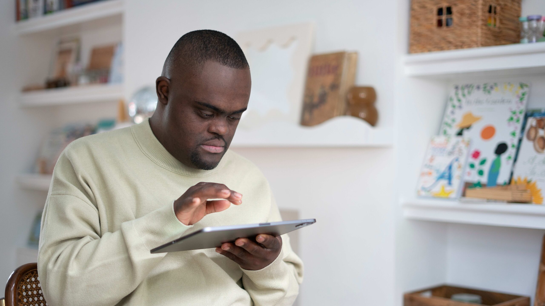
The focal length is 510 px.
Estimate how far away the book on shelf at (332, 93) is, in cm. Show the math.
Opposite edges: (331, 52), (322, 122)
True span ~ 25.3 cm
Span in pixels = sqrt((331 - 322)**2 + (122 - 52)**2) = 71 px
Depth = focal length * true span / span in pixels = 510 * 25.3 / 71 = 181.7 cm
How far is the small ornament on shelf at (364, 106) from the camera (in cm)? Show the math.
Opposite edges: (371, 86), (371, 125)
True span ~ 13.0 cm
Span in pixels = 125 - 86 = 39 px
Depth = focal length * true span / span in pixels = 510 * 13.0 / 39 = 170.0 cm
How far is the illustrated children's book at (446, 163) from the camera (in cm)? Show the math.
Opposite edges: (448, 135), (437, 197)
True span ~ 21.3 cm
Span in pixels = sqrt((448 - 437)**2 + (197 - 135)**2) = 63 px
Depth = focal length * true span / span in pixels = 510 * 21.3 / 63 = 172.4 cm
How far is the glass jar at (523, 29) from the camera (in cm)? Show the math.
Opposite edges: (523, 16), (524, 43)
True span ~ 8.0 cm
Span in pixels = sqrt((524 - 523)**2 + (43 - 16)**2) = 27 px
Depth = focal length * true span / span in pixels = 510 * 8.0 / 27 = 151.1 cm
